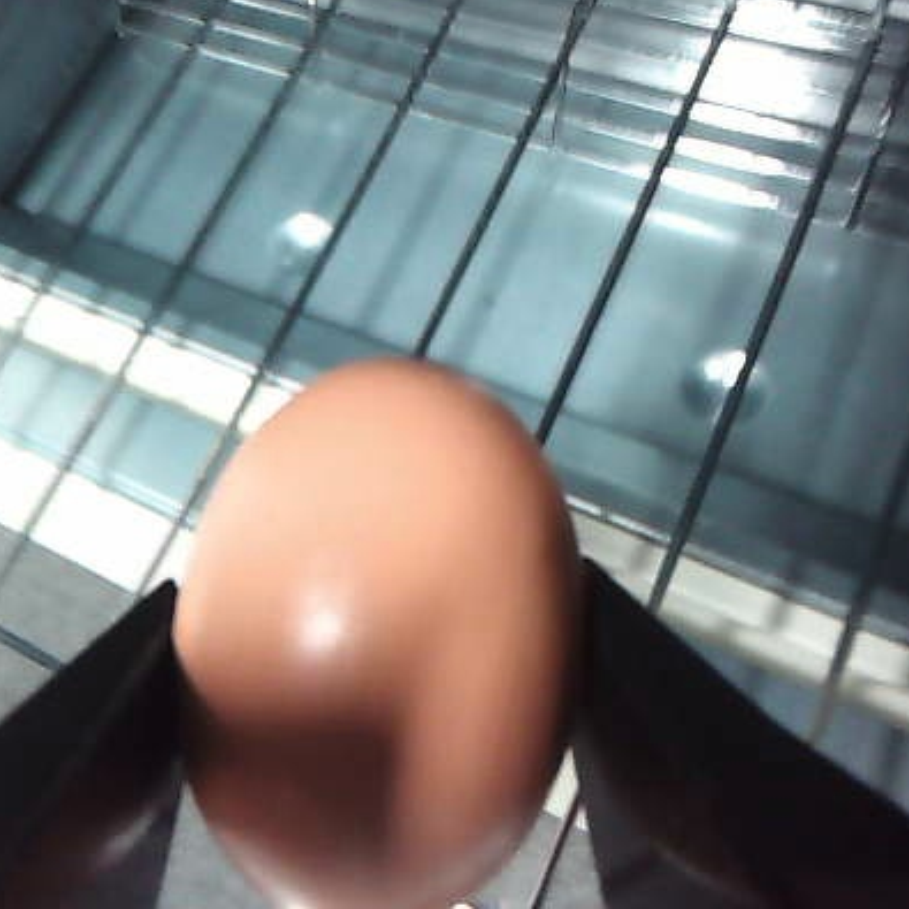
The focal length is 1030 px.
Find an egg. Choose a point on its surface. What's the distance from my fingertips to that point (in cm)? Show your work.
Where the fingertips would meet: pixel (381, 602), depth ≈ 12.3 cm
Egg: pixel (378, 610), depth ≈ 9.2 cm
Ahead = object depth − fingertip depth = 9.2 − 12.3 = -3.1 cm
Right of the fingertips ≈ 0.0 cm
Down from the fingertips ≈ -0.7 cm
Straight-line distance = √(ahead² + right² + down²) = √((-3.1)² + 0.0² + (-0.7)²) = 3.2 cm
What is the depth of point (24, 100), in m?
0.267
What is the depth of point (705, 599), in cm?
18.7
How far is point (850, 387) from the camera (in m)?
0.200
